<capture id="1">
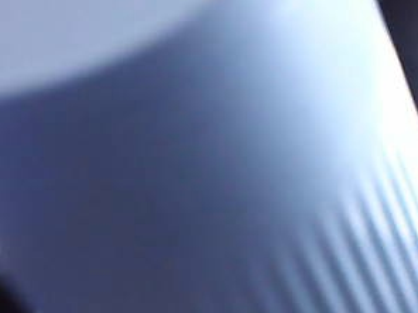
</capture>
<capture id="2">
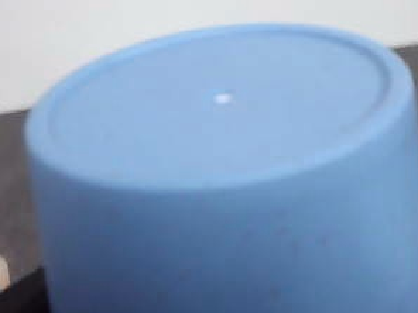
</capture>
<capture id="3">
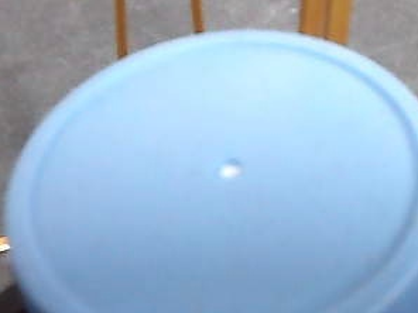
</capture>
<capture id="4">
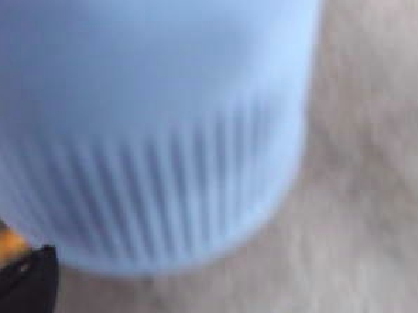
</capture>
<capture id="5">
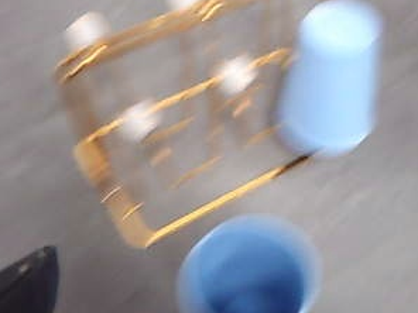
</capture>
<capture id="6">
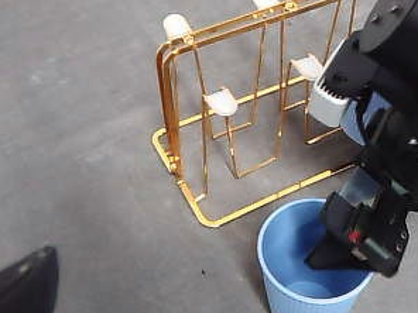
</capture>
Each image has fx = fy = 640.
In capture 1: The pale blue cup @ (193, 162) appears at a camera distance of 3 inches.
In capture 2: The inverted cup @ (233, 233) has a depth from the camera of 3 inches.
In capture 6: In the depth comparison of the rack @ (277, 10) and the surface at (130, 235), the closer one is the rack @ (277, 10).
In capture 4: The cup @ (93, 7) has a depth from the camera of 4 inches.
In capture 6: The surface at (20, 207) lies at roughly 24 inches from the camera.
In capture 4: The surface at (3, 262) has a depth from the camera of 8 inches.
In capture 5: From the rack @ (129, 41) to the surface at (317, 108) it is 6 inches.
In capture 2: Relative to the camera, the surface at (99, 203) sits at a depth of 3 inches.
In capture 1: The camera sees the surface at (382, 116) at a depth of 3 inches.
